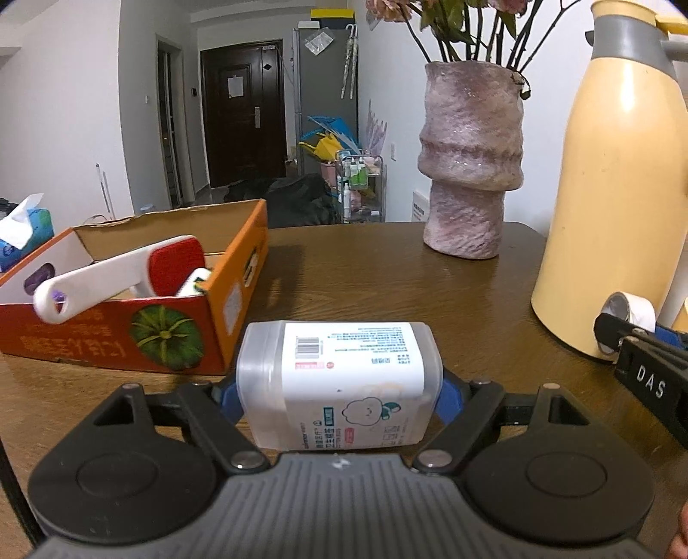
I'd like to know the distance between the tabletop at 387,293 and the cotton-swab box at 340,383.
roughly 21.0 cm

Which is farther out, the spot at pixel 128,186 or the red-and-white lint brush at 125,275?
the spot at pixel 128,186

What's the distance to the orange cardboard box at 133,318 from the camera position?
roughly 18.7 cm

What's the camera depth reading for the spot at pixel 353,372?
roughly 12.0 cm

Of the two, the spot at pixel 522,242 and the tabletop at 387,293, which is closest to the camera?
the tabletop at 387,293

Along the viewing direction, how far away is the cotton-swab box at 340,383?
roughly 11.8 cm

How far apart are the spot at pixel 349,13 and the red-and-white lint brush at 125,275 in real space, point to point?
roughly 317.5 cm

How much farther from the camera is the spot at pixel 349,13 than the spot at pixel 441,133?
roughly 183.3 cm

